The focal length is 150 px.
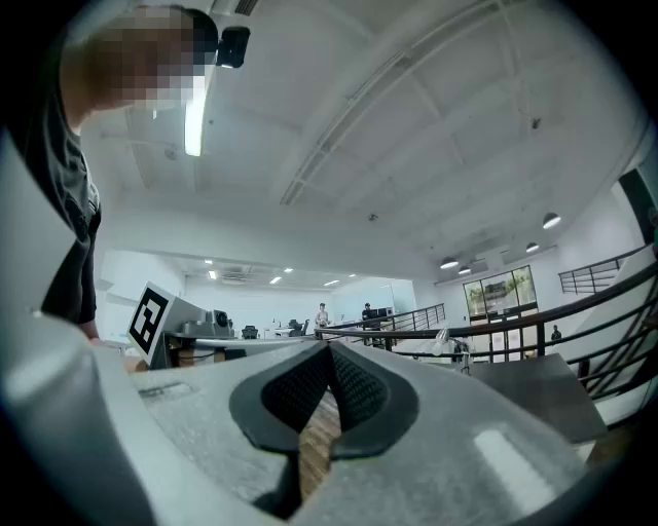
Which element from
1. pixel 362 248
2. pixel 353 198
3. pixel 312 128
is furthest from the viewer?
pixel 362 248

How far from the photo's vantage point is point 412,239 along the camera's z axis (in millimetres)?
4695

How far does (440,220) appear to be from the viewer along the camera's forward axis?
3.74 m

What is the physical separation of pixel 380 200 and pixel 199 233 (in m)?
3.50

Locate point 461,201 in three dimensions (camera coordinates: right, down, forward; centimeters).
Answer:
(326.2, -154.1, 304.5)

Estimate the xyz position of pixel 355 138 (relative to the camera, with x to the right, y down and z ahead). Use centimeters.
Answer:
(35.4, -180.4, 185.8)

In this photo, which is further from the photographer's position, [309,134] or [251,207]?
[251,207]

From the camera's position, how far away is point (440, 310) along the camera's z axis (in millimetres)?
5305

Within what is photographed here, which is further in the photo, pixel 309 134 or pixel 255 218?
pixel 255 218

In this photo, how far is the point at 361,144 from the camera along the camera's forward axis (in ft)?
6.43

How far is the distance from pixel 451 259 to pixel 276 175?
437.0cm

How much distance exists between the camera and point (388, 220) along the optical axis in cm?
383.4

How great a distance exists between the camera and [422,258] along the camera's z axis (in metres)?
5.14

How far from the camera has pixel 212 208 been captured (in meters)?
2.13

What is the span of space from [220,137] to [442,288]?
25.627 feet

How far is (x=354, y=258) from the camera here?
3489 millimetres

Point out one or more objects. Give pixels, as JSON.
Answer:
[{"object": "lamp", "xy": [440, 340]}]

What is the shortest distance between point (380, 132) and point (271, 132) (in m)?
1.50
